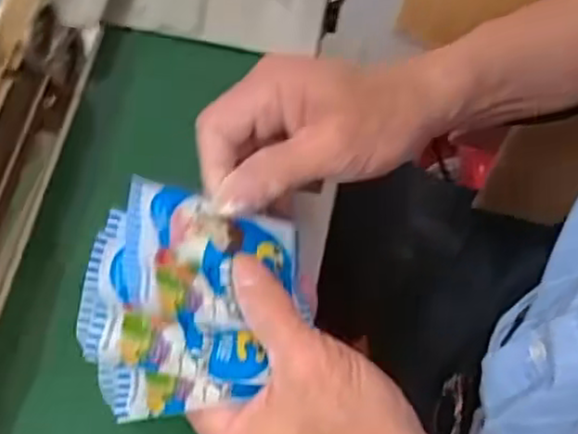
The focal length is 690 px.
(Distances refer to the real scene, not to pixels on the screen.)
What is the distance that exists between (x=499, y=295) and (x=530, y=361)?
8.82 inches

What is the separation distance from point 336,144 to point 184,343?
12.1 cm

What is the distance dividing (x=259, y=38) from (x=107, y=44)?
0.427ft

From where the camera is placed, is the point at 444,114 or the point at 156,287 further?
the point at 444,114

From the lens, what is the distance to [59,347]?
1.691 ft

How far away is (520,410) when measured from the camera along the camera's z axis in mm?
356

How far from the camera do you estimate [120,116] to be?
511mm

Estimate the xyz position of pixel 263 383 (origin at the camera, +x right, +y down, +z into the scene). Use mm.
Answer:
(-12, 77, 312)

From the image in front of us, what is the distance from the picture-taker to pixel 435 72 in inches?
14.41

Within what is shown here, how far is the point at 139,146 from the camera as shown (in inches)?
20.58

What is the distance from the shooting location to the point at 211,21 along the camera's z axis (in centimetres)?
55.2

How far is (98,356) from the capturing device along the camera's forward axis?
27.2cm

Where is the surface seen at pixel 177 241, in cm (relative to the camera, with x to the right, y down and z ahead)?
(-5.2, 1.2, 31.8)

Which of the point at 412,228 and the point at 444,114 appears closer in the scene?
the point at 444,114

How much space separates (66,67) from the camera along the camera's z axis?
1.573 ft

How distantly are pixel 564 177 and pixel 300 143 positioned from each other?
337 mm

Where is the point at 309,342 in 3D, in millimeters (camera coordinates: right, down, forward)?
(9, 56, 299)

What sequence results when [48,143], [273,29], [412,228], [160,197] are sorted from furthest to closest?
[412,228] > [273,29] > [48,143] > [160,197]

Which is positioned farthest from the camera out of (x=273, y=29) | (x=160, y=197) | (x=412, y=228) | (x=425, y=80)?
(x=412, y=228)

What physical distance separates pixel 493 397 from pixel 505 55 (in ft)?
0.625

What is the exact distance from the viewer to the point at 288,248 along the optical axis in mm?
360

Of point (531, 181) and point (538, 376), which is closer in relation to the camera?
point (538, 376)

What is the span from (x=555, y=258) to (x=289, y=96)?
18.0 centimetres
